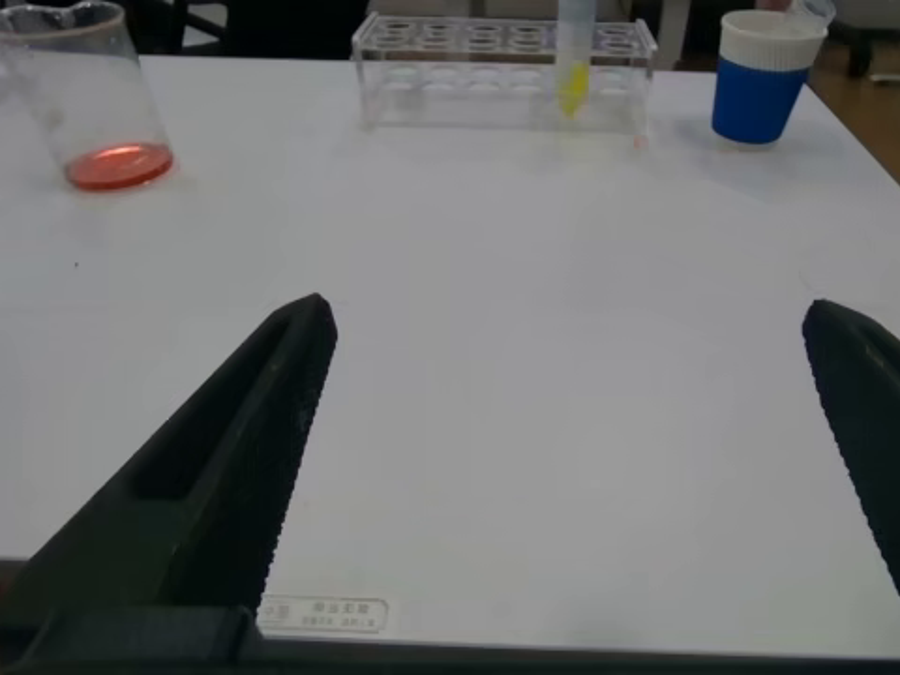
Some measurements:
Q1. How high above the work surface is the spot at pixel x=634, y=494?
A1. The spot at pixel x=634, y=494 is 0.0 centimeters above the work surface.

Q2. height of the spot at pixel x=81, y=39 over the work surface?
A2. The spot at pixel x=81, y=39 is 10.1 centimeters above the work surface.

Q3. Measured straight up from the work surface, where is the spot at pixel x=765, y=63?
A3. Relative to the work surface, the height of the spot at pixel x=765, y=63 is 7.3 centimeters.

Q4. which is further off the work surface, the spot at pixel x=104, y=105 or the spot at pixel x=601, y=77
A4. Of the spot at pixel x=104, y=105 and the spot at pixel x=601, y=77, the spot at pixel x=104, y=105 is higher.

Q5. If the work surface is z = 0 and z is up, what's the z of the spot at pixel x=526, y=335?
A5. The spot at pixel x=526, y=335 is 0.0 centimeters above the work surface.

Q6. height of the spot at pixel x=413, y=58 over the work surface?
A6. The spot at pixel x=413, y=58 is 5.0 centimeters above the work surface.

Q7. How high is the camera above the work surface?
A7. The camera is 22.6 centimeters above the work surface.

